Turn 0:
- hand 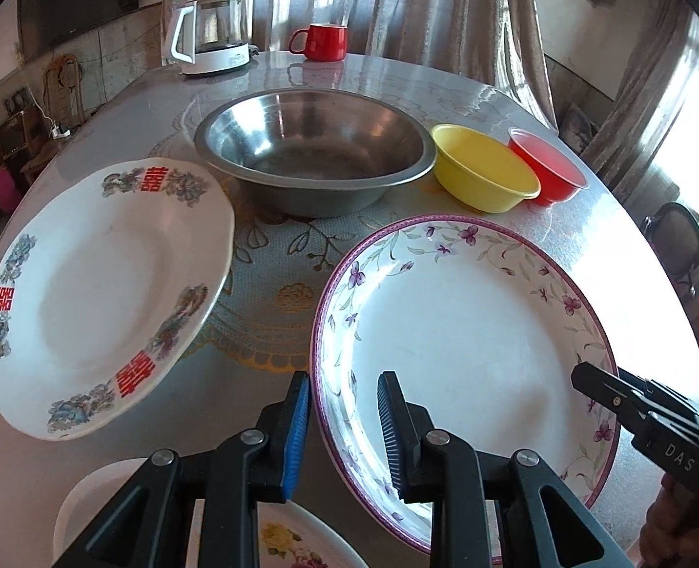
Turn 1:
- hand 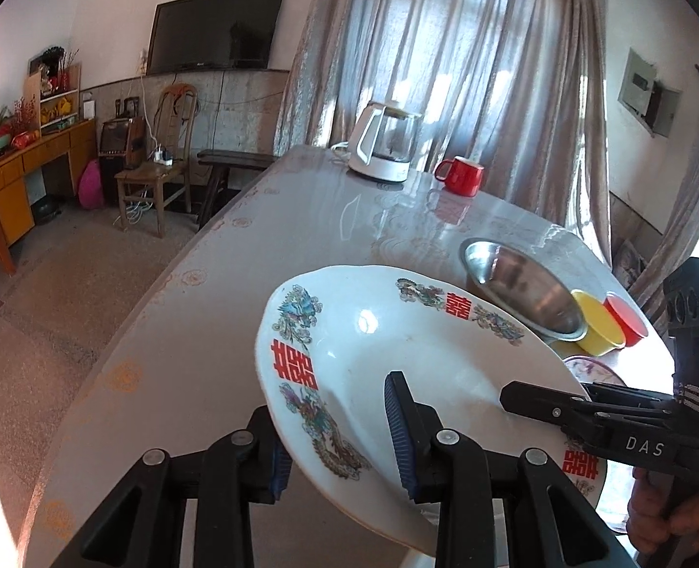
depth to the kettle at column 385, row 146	0.570 m.
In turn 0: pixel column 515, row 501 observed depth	0.052 m.
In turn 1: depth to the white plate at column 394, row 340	0.176 m.
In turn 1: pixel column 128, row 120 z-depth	1.485 m.
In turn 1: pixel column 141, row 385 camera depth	0.162 m.
